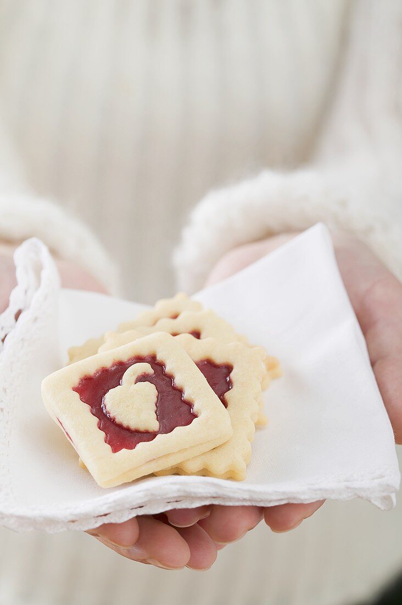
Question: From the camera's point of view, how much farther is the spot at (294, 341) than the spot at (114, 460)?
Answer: 3.3 inches

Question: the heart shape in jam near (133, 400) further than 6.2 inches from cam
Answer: Yes

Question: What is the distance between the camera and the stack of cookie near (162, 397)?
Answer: 13.1 inches

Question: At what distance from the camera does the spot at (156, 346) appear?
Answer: 13.8 inches

